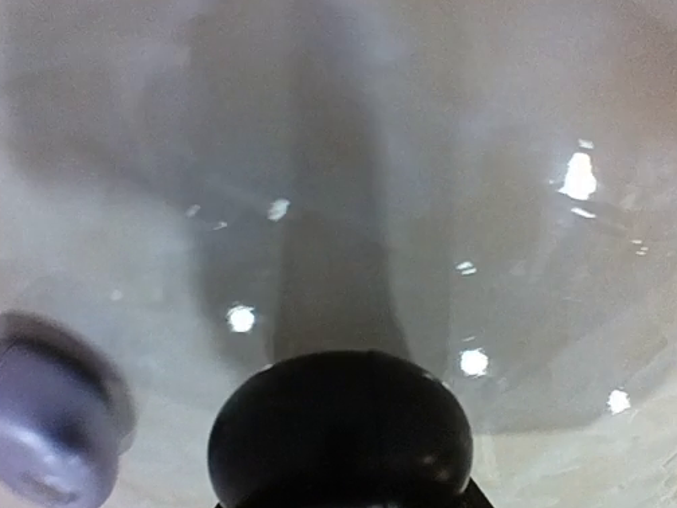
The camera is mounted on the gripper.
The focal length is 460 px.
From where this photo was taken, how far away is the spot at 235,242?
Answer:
Looks like 7.9 centimeters.
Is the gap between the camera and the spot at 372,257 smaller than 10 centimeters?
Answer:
Yep
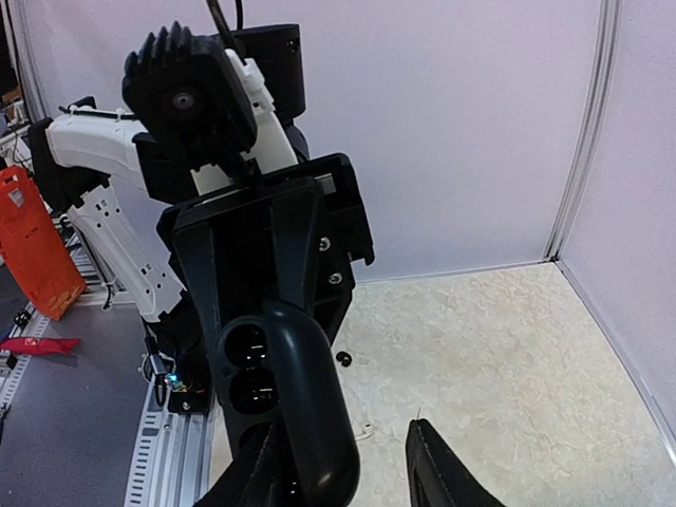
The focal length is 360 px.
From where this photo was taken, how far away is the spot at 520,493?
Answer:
Looks like 36.2 centimeters.
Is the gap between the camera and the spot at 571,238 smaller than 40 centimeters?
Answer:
Nope
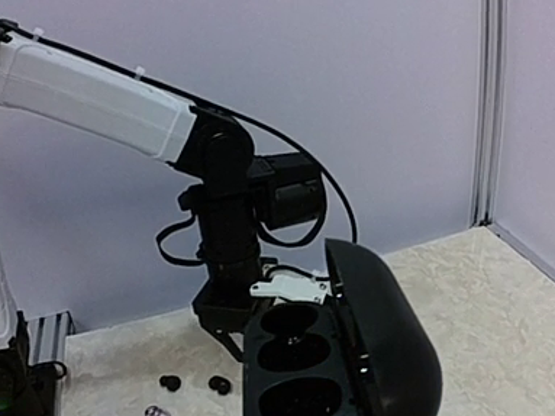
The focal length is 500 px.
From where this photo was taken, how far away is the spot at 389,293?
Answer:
Looks like 9.6 centimeters.
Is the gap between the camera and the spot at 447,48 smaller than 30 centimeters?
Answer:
Nope
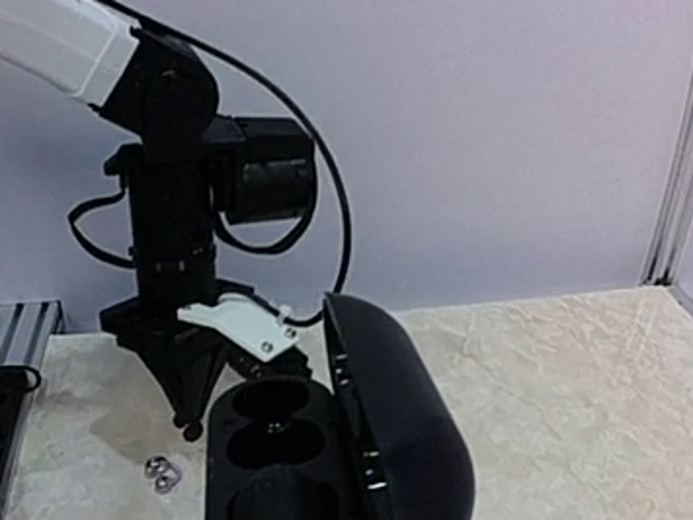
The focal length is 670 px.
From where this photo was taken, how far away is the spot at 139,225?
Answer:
Looks like 42.3 centimeters.
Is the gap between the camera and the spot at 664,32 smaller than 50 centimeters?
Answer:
Nope
